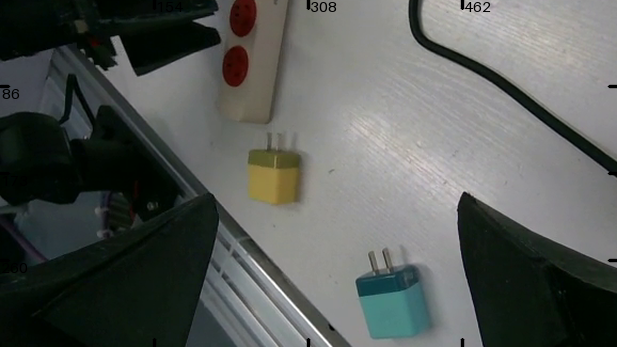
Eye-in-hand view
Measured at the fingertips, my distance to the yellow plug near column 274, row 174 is eight inches.
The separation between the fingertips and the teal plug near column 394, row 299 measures six inches.
